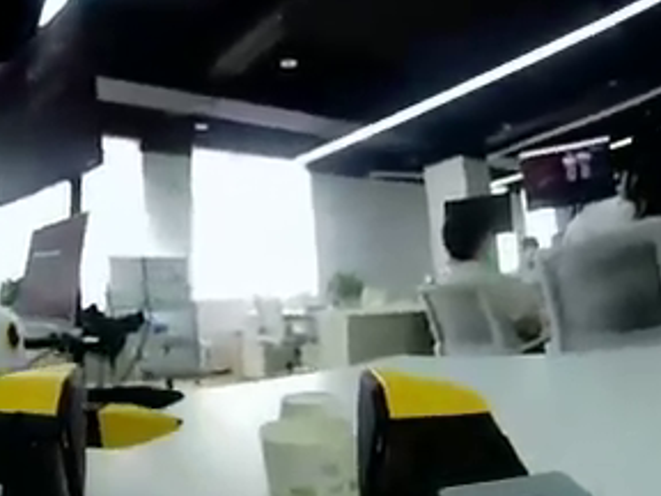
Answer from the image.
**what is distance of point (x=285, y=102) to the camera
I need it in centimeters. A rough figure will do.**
477 cm

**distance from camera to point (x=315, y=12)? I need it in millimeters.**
3251 mm

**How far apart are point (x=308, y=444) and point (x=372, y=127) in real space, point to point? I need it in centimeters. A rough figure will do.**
489 cm

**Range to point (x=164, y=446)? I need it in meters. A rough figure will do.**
0.53 m

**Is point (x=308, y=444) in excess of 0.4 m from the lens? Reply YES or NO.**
NO

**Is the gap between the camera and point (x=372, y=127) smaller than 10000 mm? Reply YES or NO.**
YES

